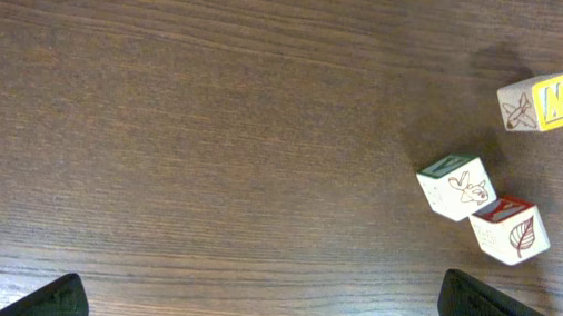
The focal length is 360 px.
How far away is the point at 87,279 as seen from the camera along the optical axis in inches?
9.24

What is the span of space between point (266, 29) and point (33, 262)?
0.22 metres

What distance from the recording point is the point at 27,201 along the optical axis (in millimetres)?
226

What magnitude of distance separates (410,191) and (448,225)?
3.8 centimetres

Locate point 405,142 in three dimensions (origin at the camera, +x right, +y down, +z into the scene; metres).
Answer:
(0.084, -0.010, 0.250)

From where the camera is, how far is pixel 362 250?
0.25 metres

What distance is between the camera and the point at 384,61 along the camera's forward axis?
243 mm

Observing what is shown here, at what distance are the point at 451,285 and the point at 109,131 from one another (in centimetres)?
21.1

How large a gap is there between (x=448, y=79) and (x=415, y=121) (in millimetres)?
36

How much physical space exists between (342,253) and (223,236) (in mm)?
83

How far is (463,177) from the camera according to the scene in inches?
8.80

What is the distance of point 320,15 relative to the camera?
23.6cm

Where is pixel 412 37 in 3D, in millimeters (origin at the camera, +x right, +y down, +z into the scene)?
(86, -80, 244)

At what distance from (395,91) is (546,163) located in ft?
0.40

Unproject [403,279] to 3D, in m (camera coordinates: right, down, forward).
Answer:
(0.087, 0.087, 0.259)

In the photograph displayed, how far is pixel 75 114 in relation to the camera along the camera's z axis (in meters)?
0.23

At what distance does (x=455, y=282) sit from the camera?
90 mm

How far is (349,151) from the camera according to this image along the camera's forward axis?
246mm
